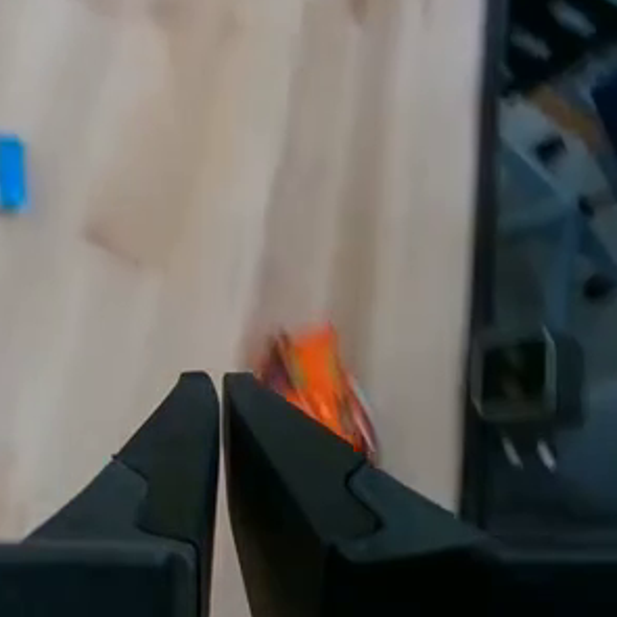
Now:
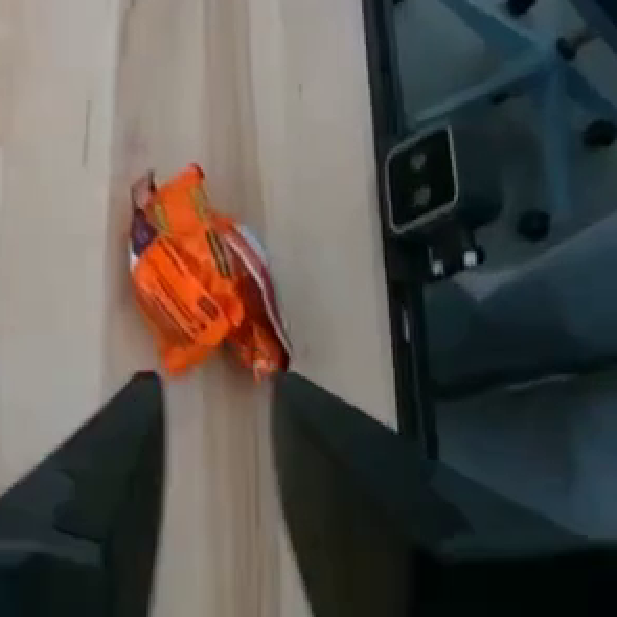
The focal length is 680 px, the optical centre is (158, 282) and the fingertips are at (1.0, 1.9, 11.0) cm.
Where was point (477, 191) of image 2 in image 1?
[567, 396]
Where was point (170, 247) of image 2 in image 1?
[302, 398]
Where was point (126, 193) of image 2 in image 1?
[263, 336]
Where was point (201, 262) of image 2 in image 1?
[327, 418]
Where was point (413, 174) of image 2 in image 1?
[508, 369]
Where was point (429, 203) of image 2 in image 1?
[519, 398]
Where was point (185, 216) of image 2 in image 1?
[320, 376]
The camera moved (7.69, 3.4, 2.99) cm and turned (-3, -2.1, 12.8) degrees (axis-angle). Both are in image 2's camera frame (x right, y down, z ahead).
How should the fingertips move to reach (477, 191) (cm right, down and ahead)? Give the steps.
Match in image 1: (567, 396)
Lens distortion: small
Without the rotation = (567, 396) rotated by (3, 2.1, -12.8) degrees = (611, 264)
Disparity in x = 611 − 477 = 134 px
Pixels from centre = 611 − 158 = 453 px
Depth = (focal length × move right − pixels from centre × move ahead) ÷ disparity = (680 × 7.69 − 453 × 2.99) ÷ 134 = (5229.2 − 1354.47) ÷ 134 = 3874.73 ÷ 134 = 28.9 cm
Right of the camera = (x − centre x) × depth ÷ focal length = (477 − 158) × 28.9 ÷ 680 = 13.6 cm
Down from the camera = (y − centre y) × depth ÷ focal length = (191 − 282) × 28.9 ÷ 680 = -3.9 cm
From the fingertips = (right, down, depth) − fingertips = (13.6, -3.9, 28.9) − (1.0, 1.9, 11.0) = (12.6, -5.8, 17.9) cm
If I closed now, would that point be between the fingertips? no
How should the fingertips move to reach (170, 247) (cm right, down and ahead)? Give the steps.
Match in image 1: (302, 398)
Lens distortion: small
Without the rotation = (302, 398) rotated by (3, 2.1, -12.8) degrees = (345, 325)
Disparity in x = 345 − 170 = 175 px
Pixels from centre = 345 − 158 = 187 px
Depth = (focal length × move right − pixels from centre × move ahead) ÷ disparity = (680 × 7.69 − 187 × 2.99) ÷ 175 = (5229.2 − 559.13) ÷ 175 = 4670.07 ÷ 175 = 26.7 cm
Right of the camera = (x − centre x) × depth ÷ focal length = (170 − 158) × 26.7 ÷ 680 = 0.5 cm
Down from the camera = (y − centre y) × depth ÷ focal length = (247 − 282) × 26.7 ÷ 680 = -1.4 cm
From the fingertips = (right, down, depth) − fingertips = (0.5, -1.4, 26.7) − (1.0, 1.9, 11.0) = (-0.5, -3.3, 15.7) cm
If I closed now, would that point be between the fingertips? no
